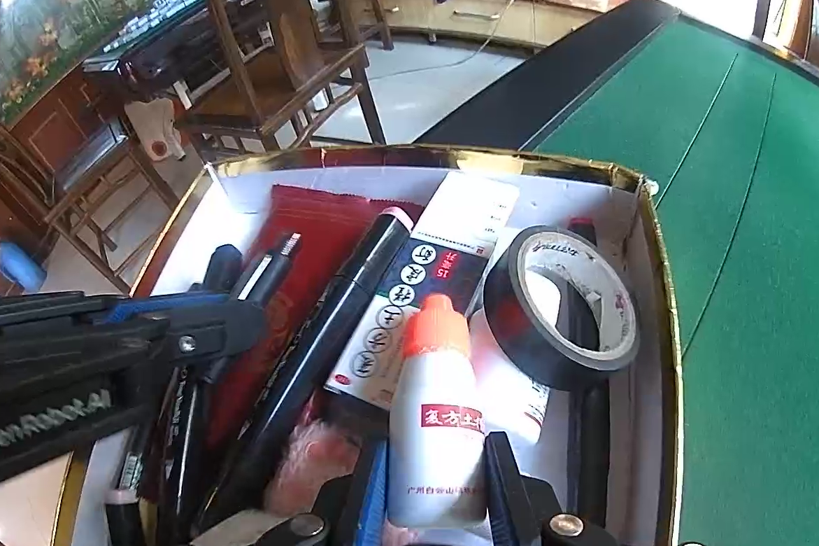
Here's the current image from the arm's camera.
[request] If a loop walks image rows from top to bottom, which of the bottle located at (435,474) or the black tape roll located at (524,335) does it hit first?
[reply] the black tape roll
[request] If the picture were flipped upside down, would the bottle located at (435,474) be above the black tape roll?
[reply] yes
